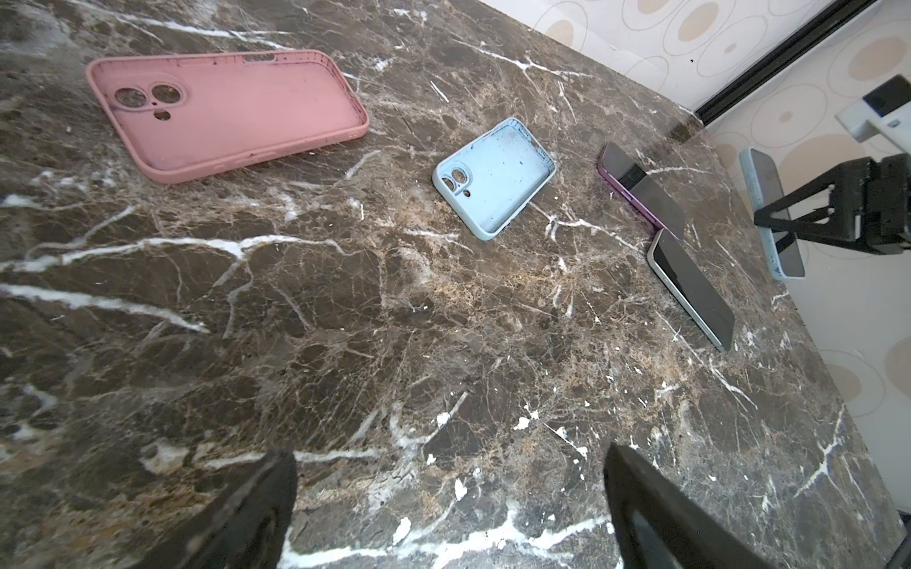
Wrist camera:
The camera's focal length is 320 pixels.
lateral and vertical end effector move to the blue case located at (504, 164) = 5.7 centimetres to the right / 4.5 centimetres up
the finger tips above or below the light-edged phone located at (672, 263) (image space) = below
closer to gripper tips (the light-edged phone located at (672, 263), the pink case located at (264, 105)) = the pink case
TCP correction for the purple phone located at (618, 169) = 22.0 centimetres to the right / 2.9 centimetres up
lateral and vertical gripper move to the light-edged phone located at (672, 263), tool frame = 26.8 centimetres to the right / 6.2 centimetres down
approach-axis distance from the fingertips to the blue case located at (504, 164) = 27.4 centimetres
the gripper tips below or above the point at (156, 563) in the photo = above
